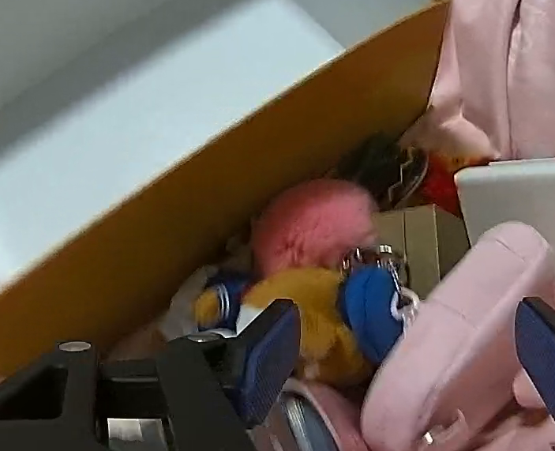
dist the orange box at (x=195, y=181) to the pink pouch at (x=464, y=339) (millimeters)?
135 mm
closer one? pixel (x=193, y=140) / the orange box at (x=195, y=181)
the orange box at (x=195, y=181)
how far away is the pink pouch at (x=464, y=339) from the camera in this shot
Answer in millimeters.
233 mm
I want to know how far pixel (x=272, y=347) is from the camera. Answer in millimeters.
116 mm
